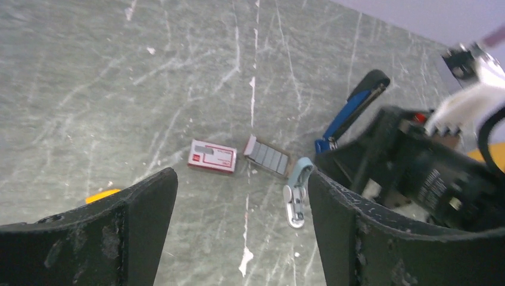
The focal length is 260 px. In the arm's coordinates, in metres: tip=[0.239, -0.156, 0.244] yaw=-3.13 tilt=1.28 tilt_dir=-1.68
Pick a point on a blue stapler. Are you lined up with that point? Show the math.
Blue stapler: at (372, 86)
Spot straight below the gripper: (186, 215)
Gap right in the picture ~ 0.217 m
Gap up in the picture ~ 0.168 m
Picture right, in the arm's axes = (cos(yaw), sin(yaw)) = (cos(-3.13), sin(-3.13)) = (-1.000, -0.012)
Picture up, in the arm's axes = (-sin(yaw), cos(yaw)) = (0.012, -1.000)
Move = gap right * picture right + gap up * picture up = 0.217 * (-1.000, -0.012) + 0.168 * (0.012, -1.000) = (-0.215, -0.171) m
Target = tip + move = (0.239, -0.156) + (-0.215, -0.171) = (0.024, -0.327) m
Length of the move = sqrt((-0.215)**2 + (-0.171)**2) = 0.275 m
Lined up (within 0.02 m)? 0.275 >= 0.02, so no
